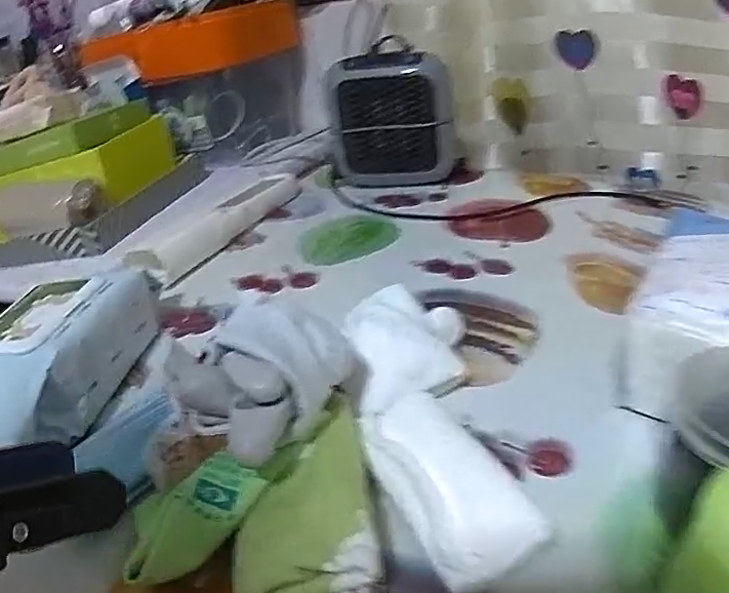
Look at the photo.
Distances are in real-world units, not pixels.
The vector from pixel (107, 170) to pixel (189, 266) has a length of 24.0 centimetres.
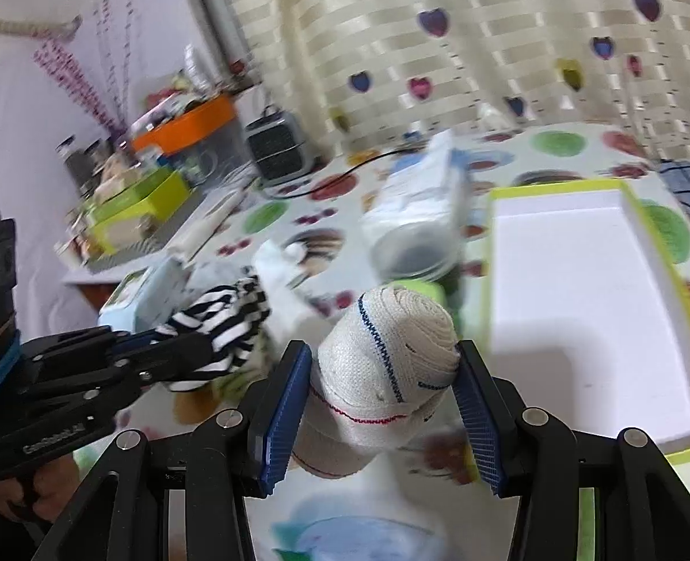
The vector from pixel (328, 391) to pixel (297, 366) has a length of 1.3 centimetres.
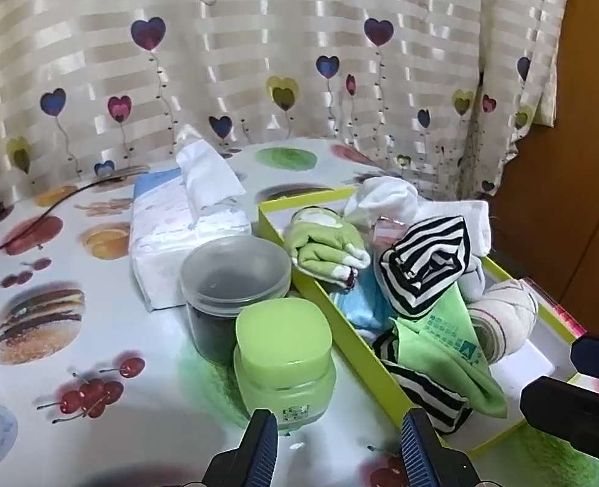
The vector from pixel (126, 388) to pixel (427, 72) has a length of 86.9 centimetres.
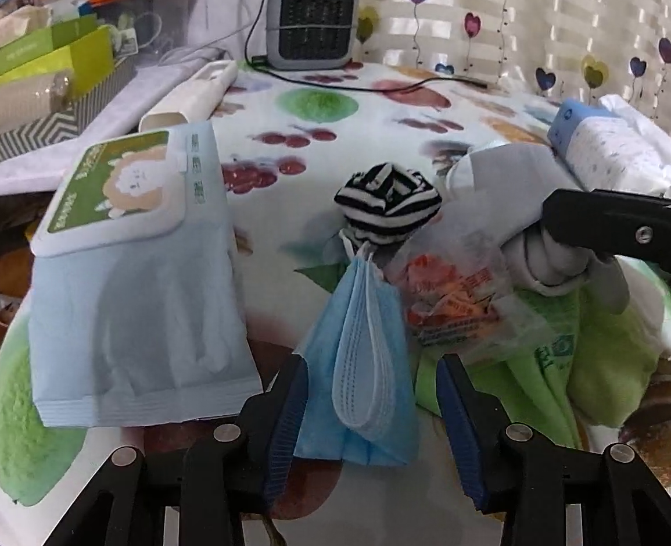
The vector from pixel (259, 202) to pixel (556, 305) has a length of 17.8 centimetres.
